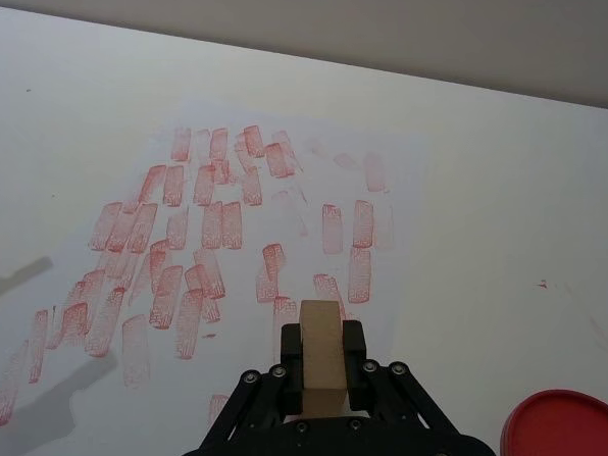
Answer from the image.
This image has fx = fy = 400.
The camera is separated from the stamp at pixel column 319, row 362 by 6.2 inches.
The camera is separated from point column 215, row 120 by 13.5 inches.
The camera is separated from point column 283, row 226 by 10.6 inches.
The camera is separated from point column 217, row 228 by 10.6 inches.
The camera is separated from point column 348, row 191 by 11.3 inches.
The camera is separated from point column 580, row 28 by 12.7 inches.
